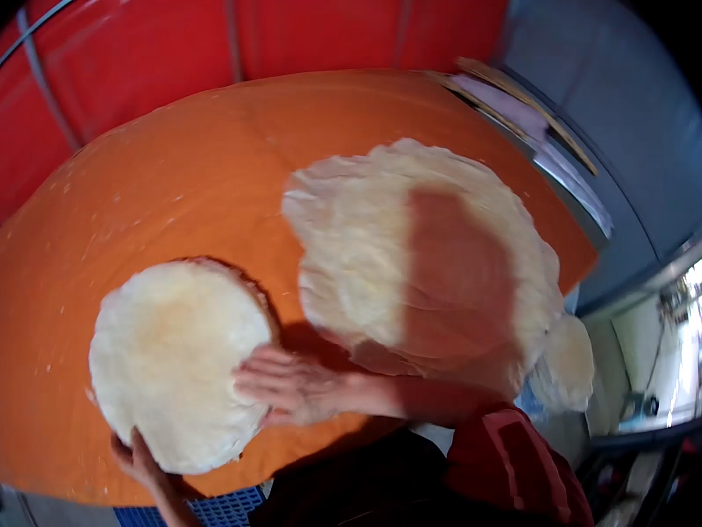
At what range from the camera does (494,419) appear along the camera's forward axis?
0.736ft

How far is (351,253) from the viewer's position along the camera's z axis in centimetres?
51.7

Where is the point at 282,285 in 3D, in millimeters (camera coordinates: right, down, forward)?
(-119, 39, 461)

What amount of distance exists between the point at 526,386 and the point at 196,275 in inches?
48.56

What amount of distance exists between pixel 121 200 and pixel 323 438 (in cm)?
76.3

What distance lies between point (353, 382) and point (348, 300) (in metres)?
0.18

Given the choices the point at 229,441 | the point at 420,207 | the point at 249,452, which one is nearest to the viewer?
the point at 229,441

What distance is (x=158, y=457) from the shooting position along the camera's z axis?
0.25 m

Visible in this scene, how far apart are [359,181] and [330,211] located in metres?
0.12

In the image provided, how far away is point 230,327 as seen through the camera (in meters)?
0.38

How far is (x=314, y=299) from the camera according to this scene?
0.46 m

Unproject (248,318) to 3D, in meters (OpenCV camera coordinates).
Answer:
(-0.158, 0.085, 0.391)

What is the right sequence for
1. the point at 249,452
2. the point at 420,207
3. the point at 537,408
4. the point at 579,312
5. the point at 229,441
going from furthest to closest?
the point at 579,312 > the point at 537,408 > the point at 420,207 > the point at 249,452 > the point at 229,441

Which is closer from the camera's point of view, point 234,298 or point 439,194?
point 234,298

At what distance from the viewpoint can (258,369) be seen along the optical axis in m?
0.30

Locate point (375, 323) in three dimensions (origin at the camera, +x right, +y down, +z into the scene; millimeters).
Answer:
(43, 101, 452)

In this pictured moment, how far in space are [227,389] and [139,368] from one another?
0.563ft

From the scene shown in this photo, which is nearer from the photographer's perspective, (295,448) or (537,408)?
(295,448)

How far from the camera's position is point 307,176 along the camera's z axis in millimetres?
612

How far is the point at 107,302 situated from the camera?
1.175 ft

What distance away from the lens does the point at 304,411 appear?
0.27 metres

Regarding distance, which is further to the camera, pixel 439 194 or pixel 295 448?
pixel 439 194

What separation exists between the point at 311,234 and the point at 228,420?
366 millimetres
